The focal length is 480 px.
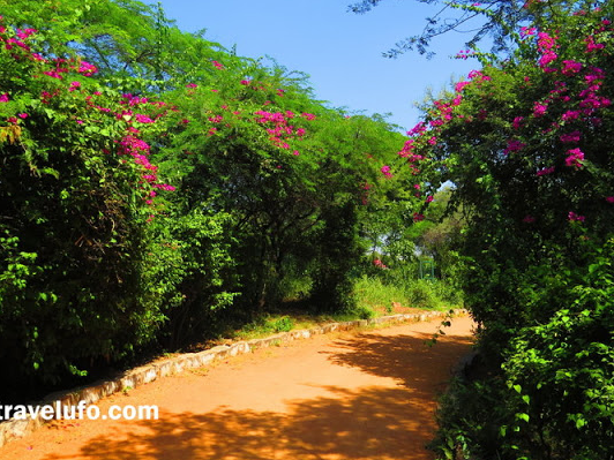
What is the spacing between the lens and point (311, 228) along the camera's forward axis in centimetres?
1348

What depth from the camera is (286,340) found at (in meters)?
10.7

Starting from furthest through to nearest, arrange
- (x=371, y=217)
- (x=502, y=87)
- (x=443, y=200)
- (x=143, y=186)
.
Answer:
(x=443, y=200) > (x=371, y=217) > (x=502, y=87) > (x=143, y=186)

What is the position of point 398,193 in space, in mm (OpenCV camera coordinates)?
(2797, -1128, 14551)

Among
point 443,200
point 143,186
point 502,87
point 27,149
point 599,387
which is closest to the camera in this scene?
point 599,387

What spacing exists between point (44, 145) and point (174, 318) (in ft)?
15.0

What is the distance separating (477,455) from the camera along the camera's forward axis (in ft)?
13.4

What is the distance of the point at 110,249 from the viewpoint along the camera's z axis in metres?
5.27

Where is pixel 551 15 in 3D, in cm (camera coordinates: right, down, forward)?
(386, -339, 742)

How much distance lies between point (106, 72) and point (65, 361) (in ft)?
29.6

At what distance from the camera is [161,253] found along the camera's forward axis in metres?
6.65

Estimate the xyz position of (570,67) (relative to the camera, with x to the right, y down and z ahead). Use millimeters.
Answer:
(3713, -2291, 6617)

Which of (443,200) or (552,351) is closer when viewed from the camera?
(552,351)

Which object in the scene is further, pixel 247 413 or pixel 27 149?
pixel 247 413

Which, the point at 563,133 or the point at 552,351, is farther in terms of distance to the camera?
the point at 563,133

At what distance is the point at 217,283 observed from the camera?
8424 millimetres

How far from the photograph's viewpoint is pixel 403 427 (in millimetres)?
5571

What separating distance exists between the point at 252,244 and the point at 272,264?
1.83 meters

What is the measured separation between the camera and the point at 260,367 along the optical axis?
838cm

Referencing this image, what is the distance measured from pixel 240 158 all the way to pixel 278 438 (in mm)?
6222

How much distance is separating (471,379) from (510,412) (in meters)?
4.66

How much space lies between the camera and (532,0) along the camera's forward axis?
6.33m

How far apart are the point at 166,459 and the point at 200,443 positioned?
461 millimetres
